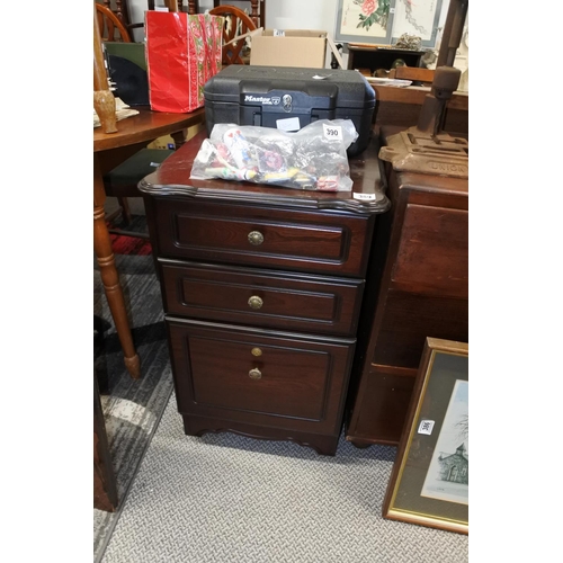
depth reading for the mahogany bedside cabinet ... 5 ft
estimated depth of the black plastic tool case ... 4 ft
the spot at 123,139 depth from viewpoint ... 5 ft
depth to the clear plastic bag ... 4 ft
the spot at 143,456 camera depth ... 5 ft
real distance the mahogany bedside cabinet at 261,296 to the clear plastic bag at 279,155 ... 1 ft
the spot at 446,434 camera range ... 5 ft
